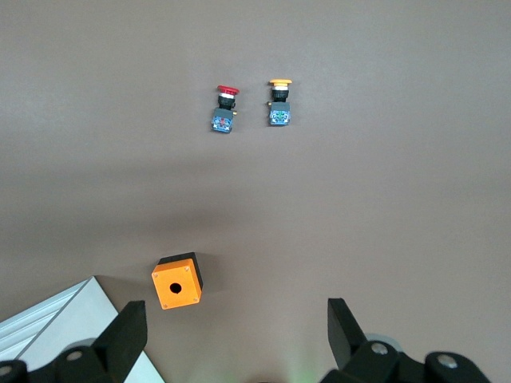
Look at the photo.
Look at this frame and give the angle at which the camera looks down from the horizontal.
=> 77°.
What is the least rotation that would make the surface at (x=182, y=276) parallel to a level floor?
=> 1°.
